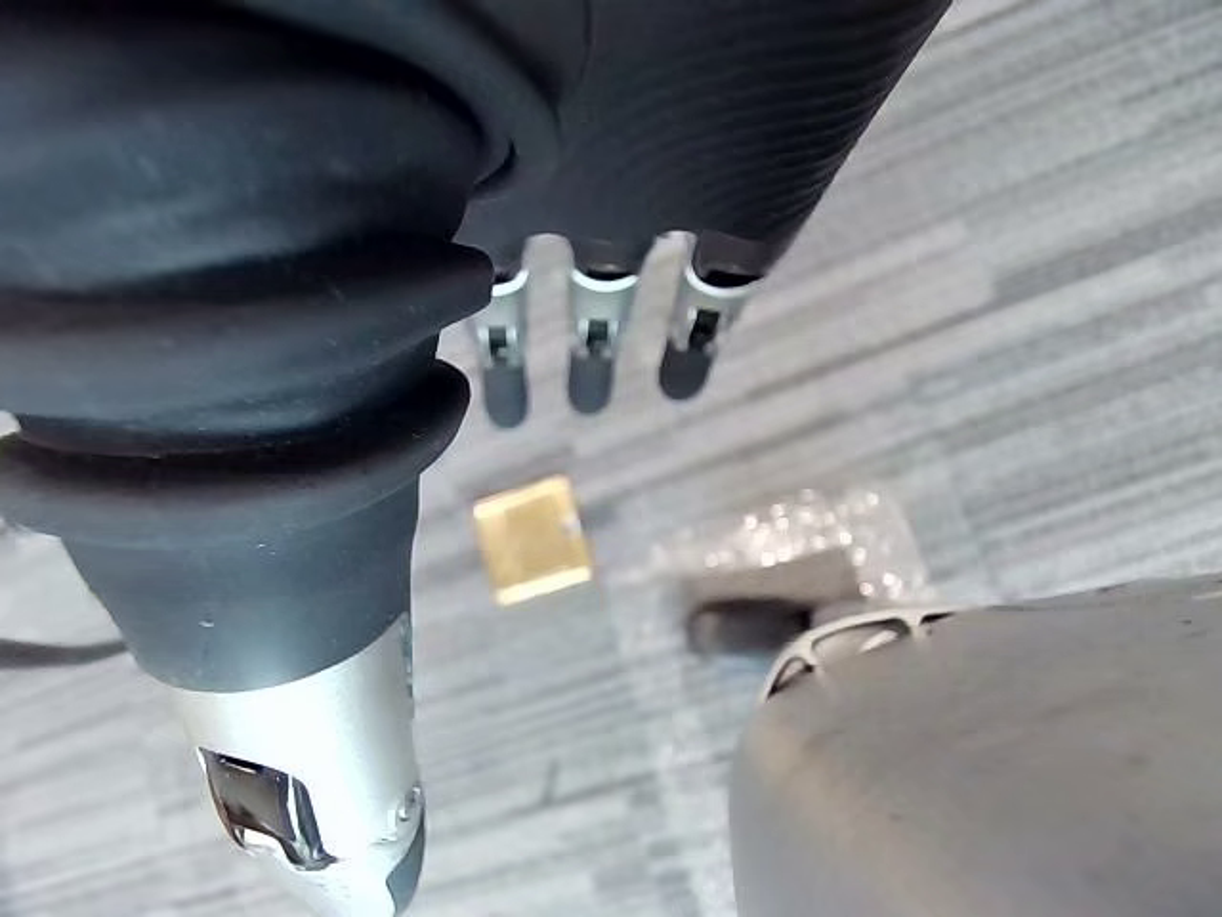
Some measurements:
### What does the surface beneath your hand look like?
It is a light grey surface with darker grey streaks running across it.

### Edge to edge, how wide is the small gold square plate at pixel (531, 541)? (in millimetres) Format: JSON
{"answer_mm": 116}

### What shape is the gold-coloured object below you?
It is roughly square.

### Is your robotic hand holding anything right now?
No, my fingers aren't holding anything that I can see.

